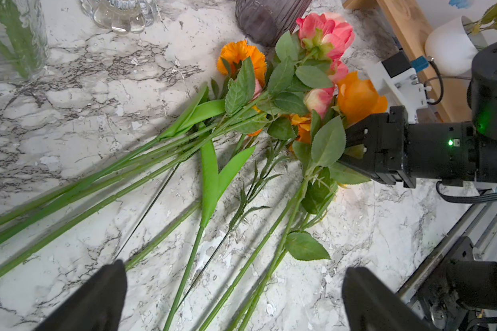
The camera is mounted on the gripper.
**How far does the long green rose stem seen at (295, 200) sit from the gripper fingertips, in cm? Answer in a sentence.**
Distance from the claw tips to the long green rose stem seen at (295, 200) is estimated at 27.6cm.

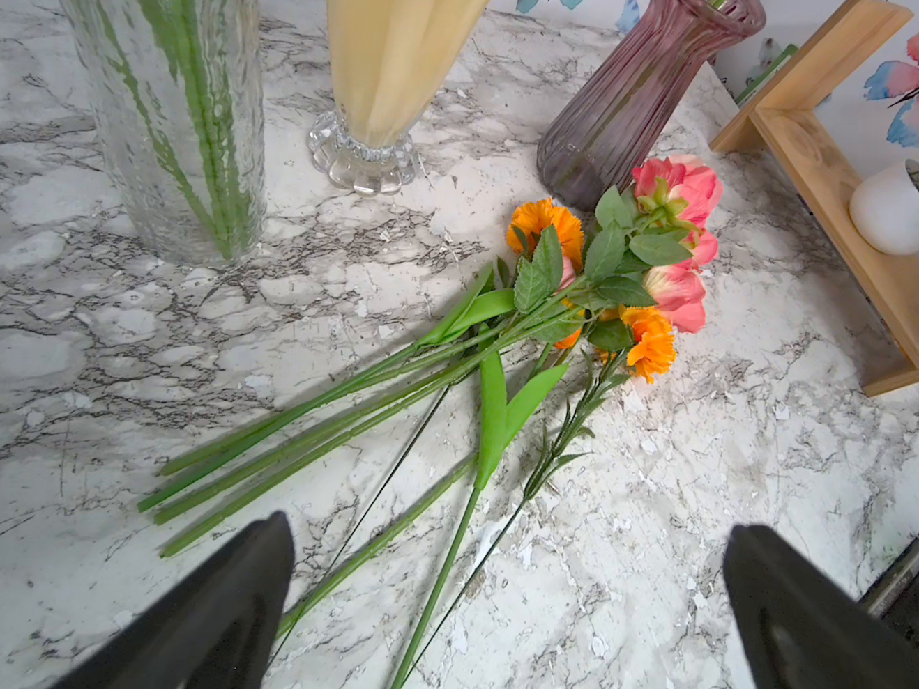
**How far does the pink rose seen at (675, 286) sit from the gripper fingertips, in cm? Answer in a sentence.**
Distance from the claw tips to the pink rose seen at (675, 286) is estimated at 32.7cm.

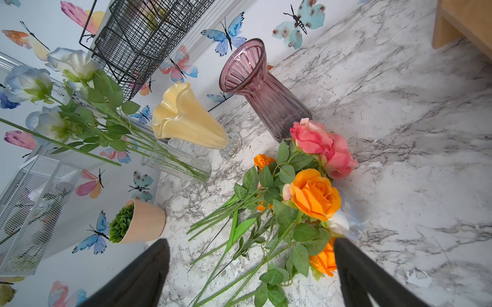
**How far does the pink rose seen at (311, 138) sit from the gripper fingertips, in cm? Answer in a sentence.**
Distance from the claw tips to the pink rose seen at (311, 138) is estimated at 23.9cm.

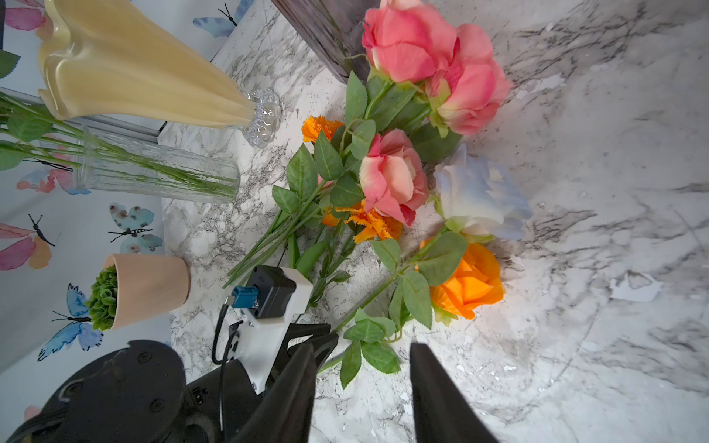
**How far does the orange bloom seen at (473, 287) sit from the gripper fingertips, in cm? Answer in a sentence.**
Distance from the claw tips to the orange bloom seen at (473, 287) is estimated at 12.6cm.

